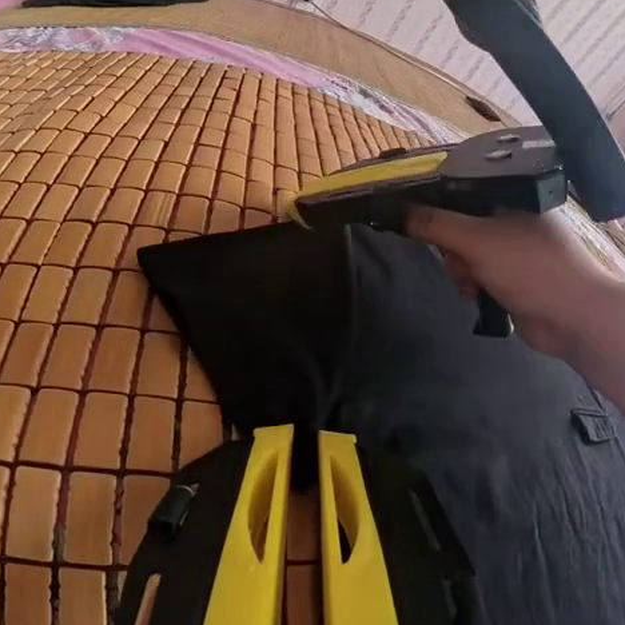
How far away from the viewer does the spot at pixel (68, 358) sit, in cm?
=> 16.2 cm
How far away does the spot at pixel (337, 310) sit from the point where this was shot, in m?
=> 0.235 m
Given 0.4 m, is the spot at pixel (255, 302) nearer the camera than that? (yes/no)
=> Yes
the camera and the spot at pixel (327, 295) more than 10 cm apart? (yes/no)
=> Yes
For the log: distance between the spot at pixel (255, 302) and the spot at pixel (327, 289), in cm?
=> 5.1 cm
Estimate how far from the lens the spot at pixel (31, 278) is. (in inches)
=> 7.2 in
